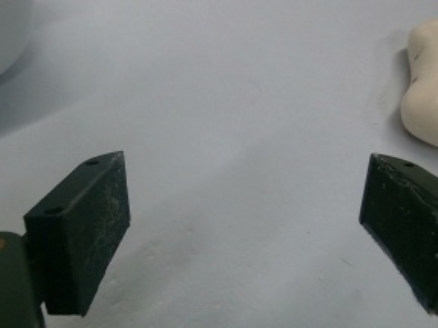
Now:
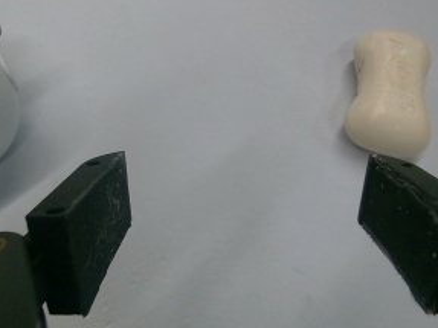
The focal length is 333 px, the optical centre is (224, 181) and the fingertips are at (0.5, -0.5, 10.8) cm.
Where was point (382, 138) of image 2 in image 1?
out of view
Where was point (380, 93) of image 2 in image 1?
out of view
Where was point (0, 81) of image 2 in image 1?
out of view
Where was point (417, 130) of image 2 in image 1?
out of view
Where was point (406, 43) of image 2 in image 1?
out of view
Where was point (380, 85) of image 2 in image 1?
out of view
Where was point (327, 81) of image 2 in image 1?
[377, 66]
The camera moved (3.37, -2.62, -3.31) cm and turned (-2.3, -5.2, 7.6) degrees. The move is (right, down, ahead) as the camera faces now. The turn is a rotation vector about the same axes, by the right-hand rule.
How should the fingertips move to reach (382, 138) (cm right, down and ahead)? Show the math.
Match in image 1: out of view, so can't triangulate
Depth ≈ 19.4 cm
Right of the camera = (x − centre x) × depth ÷ focal length = (382 − 224) × 19.4 ÷ 333 = 9.2 cm
Down from the camera = (y − centre y) × depth ÷ focal length = (138 − 181) × 19.4 ÷ 333 = -2.5 cm
Offset = (right, down, depth) − fingertips = (9.2, -2.5, 19.4) − (0.5, -0.5, 10.8) = (8.7, -2.0, 8.6) cm
Is that point where the fingertips would close? no
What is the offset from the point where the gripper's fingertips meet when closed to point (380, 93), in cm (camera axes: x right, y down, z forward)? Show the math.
Match in image 1: out of view, so can't triangulate
Depth ≈ 19.7 cm
Right of the camera = (x − centre x) × depth ÷ focal length = (380 − 224) × 19.7 ÷ 333 = 9.2 cm
Down from the camera = (y − centre y) × depth ÷ focal length = (93 − 181) × 19.7 ÷ 333 = -5.2 cm
Offset = (right, down, depth) − fingertips = (9.2, -5.2, 19.7) − (0.5, -0.5, 10.8) = (8.7, -4.7, 8.9) cm
Is that point where the fingertips would close? no
